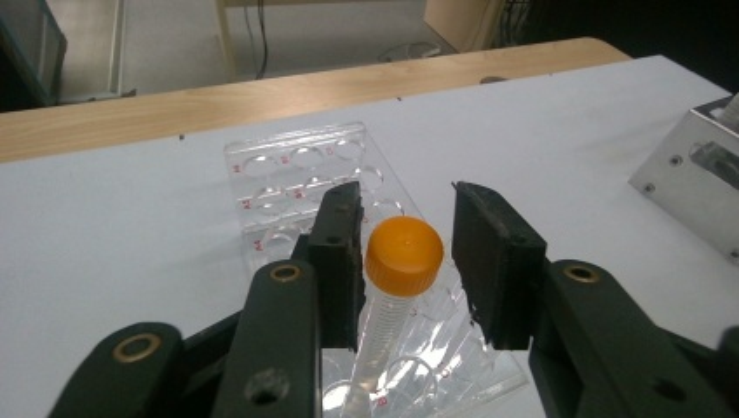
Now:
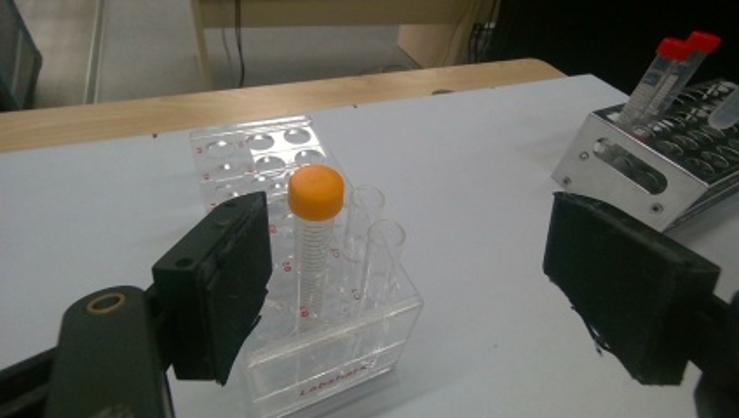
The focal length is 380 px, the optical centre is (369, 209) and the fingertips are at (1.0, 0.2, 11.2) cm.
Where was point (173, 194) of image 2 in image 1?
[204, 207]
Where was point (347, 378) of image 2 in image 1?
out of view
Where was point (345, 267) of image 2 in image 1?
[425, 328]
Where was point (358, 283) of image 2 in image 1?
[443, 353]
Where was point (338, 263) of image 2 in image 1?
[416, 323]
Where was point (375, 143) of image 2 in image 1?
[425, 143]
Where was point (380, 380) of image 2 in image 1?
out of view
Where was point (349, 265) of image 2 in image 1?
[430, 326]
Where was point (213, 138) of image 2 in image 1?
[251, 152]
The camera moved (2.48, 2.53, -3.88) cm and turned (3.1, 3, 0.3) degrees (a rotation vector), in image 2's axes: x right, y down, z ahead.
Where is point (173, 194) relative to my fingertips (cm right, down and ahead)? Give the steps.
Same point in image 1: (204, 207)
Lens distortion: small
Without the rotation = (204, 207) rotated by (-3.1, -3, -0.3) degrees = (180, 229)
Parallax in y = 229 - 194 = 35 px
Pixels from centre = 229 - 209 = 20 px
Depth = (focal length · move down - pixels from centre · move ahead) / parallax = (380 · 2.53 - 20 · (-3.88)) / 35 = (961.4 - (-77.6)) / 35 = 1039 / 35 = 29.7 cm
Right of the camera = (x - centre x) · depth / focal length = (173 - 369) · 29.7 / 380 = -15.3 cm
Down from the camera = (y - centre y) · depth / focal length = (194 - 209) · 29.7 / 380 = -1.2 cm
Offset = (right, down, depth) - fingertips = (-15.3, -1.2, 29.7) - (1.0, 0.2, 11.2) = (-16.3, -1.4, 18.5) cm
Would closing now pinch that exact spot? no
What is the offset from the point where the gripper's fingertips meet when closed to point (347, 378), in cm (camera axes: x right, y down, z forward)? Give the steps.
Same point in image 1: out of view, so can't triangulate
Depth ≈ 19.6 cm
Right of the camera = (x - centre x) · depth / focal length = (347 - 369) · 19.6 / 380 = -1.1 cm
Down from the camera = (y - centre y) · depth / focal length = (378 - 209) · 19.6 / 380 = 8.7 cm
Offset = (right, down, depth) - fingertips = (-1.1, 8.7, 19.6) - (1.0, 0.2, 11.2) = (-2.1, 8.5, 8.4) cm
Would closing now pinch that exact spot? no
